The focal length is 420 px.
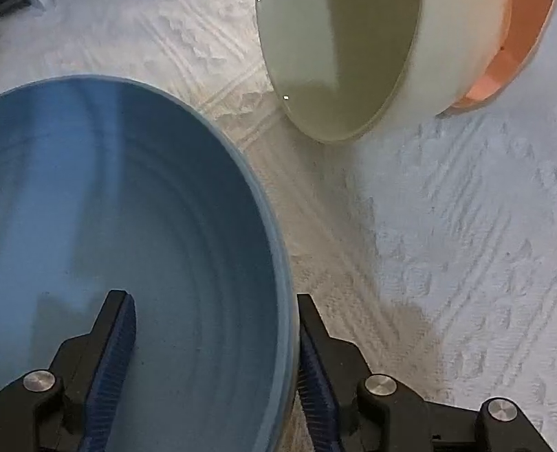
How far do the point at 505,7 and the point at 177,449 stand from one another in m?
0.159

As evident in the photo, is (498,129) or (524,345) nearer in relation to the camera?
(524,345)

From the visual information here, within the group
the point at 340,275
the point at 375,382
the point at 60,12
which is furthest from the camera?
the point at 60,12

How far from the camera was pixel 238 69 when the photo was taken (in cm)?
19.9

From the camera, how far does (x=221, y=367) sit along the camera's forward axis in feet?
0.349

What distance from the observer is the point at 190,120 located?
123 mm

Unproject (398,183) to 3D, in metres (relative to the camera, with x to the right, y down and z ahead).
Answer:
(0.046, -0.015, 0.156)

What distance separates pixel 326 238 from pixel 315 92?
6.7 centimetres

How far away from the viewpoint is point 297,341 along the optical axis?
9.3 centimetres

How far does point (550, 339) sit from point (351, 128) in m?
0.105

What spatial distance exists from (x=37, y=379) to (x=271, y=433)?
0.049 m

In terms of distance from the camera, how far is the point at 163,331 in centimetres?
11.9

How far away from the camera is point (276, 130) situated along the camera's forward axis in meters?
0.176

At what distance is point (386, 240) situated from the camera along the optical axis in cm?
14.5

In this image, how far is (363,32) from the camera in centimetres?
17.2

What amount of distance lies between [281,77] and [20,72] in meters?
0.180

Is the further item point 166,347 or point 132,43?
point 132,43

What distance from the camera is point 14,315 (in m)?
0.129

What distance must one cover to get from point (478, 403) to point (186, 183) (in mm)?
116

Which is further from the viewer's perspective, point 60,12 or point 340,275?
point 60,12

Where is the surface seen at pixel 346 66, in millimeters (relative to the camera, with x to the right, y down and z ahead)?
(32, -71, 179)

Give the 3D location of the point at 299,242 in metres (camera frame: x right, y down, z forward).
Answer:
(0.007, 0.006, 0.149)

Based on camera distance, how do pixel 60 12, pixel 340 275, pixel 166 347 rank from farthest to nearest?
1. pixel 60 12
2. pixel 340 275
3. pixel 166 347
